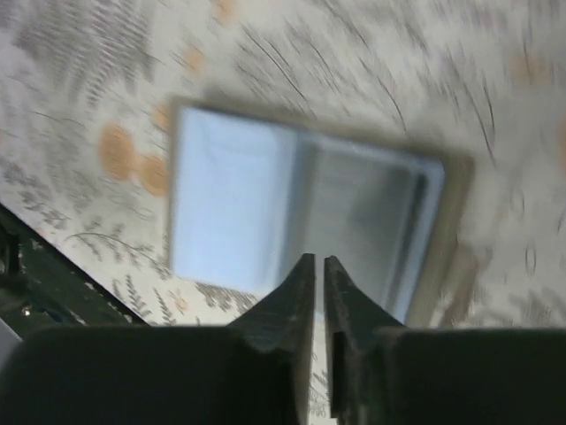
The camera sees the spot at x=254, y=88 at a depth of 20.9 centimetres.
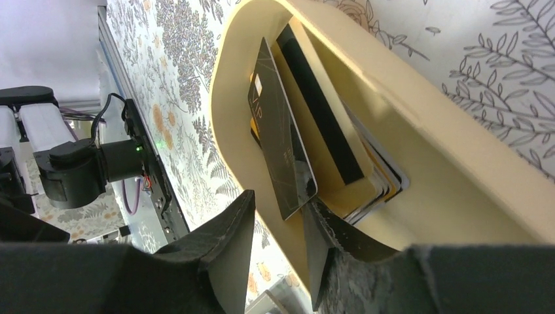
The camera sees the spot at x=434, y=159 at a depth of 11.8 centimetres.
